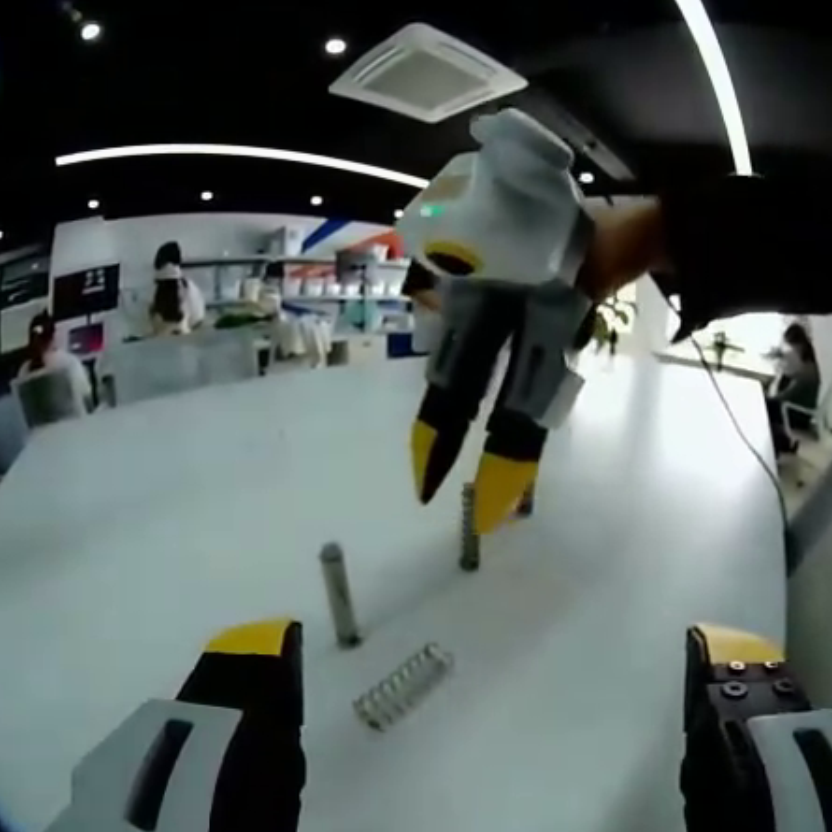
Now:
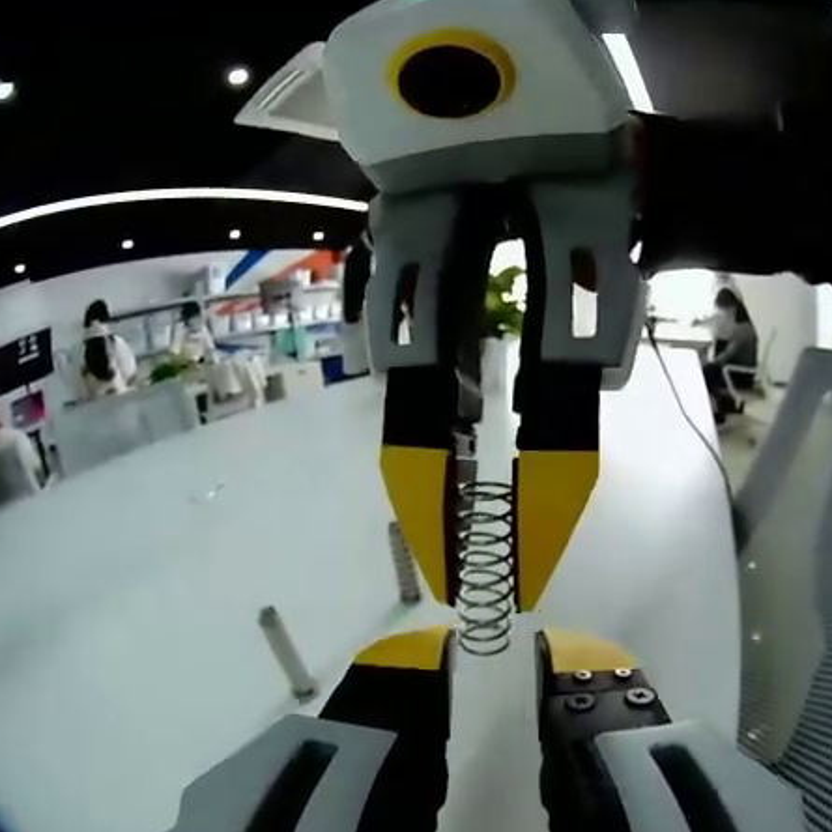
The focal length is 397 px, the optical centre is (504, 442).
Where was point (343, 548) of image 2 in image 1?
[403, 507]
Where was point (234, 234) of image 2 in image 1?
[316, 201]
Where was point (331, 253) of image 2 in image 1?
hidden
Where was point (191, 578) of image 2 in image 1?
[239, 512]
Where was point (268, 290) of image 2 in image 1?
[344, 260]
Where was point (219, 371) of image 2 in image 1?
[285, 330]
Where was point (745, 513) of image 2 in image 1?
[796, 537]
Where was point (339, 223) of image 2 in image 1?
hidden
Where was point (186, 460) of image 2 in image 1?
[245, 405]
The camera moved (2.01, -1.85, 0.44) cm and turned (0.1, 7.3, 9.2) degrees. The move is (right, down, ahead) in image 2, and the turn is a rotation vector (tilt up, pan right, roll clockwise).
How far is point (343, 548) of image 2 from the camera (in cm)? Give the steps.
In image 1: (403, 507)
Lens distortion: too large to triangulate
Depth ≈ 30.6 cm
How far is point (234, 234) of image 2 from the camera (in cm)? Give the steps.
In image 1: (316, 201)
Lens distortion: too large to triangulate
Depth ≈ 333.9 cm
